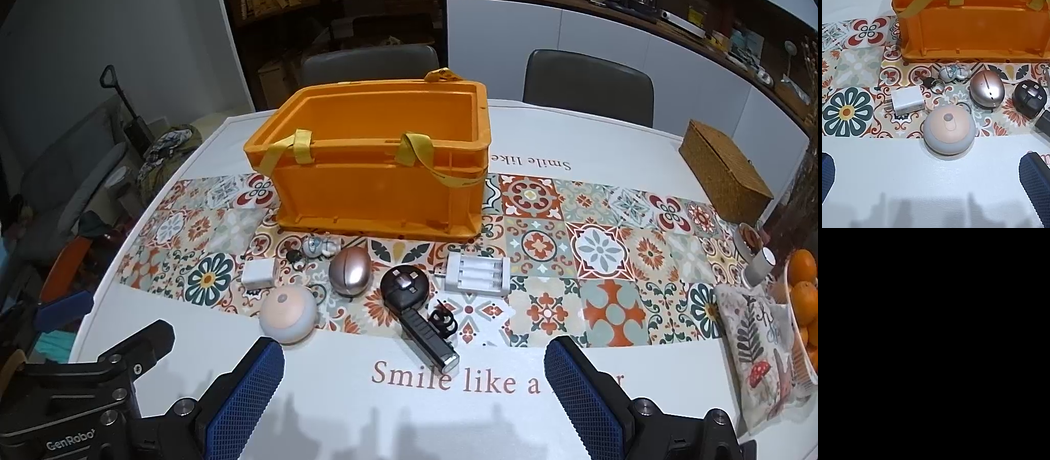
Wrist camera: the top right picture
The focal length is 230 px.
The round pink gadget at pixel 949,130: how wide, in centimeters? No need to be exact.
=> Somewhere near 7 cm.
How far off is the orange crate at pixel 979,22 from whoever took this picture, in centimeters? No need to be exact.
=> 34 cm or so.
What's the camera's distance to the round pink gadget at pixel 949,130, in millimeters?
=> The depth is 300 mm.
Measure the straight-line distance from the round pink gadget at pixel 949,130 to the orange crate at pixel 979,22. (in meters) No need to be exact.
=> About 0.17 m apart.
